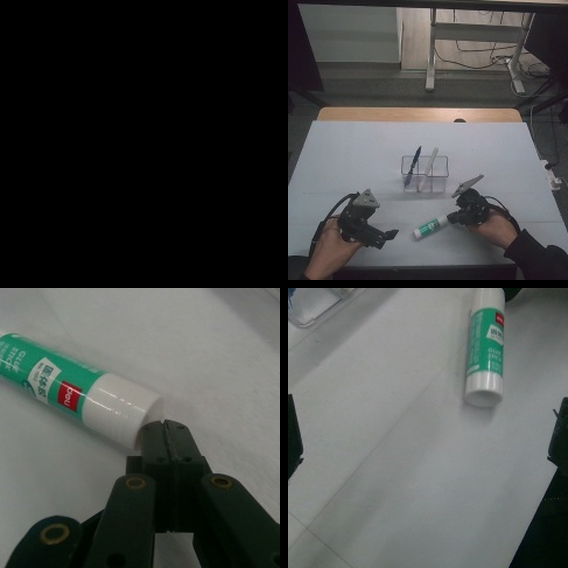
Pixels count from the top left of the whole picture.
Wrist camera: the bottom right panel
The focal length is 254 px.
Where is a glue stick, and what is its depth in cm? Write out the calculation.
Position in the image: (487, 352)
Edges: (468, 347), (503, 349)
Size in pixels = sqrt((503 - 468)^2 + (349 - 347)^2) = 35 px
True size: about 2.4 cm
Depth = focal length * true size / size in pixels = 254 * 2.4 / 35 = 17.4 cm
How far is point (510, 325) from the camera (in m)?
0.219
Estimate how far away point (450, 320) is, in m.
0.210
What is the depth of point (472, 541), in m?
0.152
